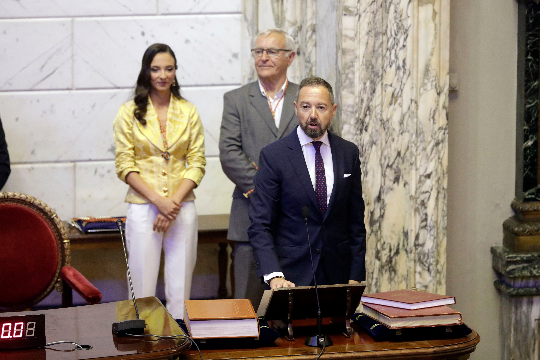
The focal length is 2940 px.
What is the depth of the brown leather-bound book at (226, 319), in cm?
1226.4
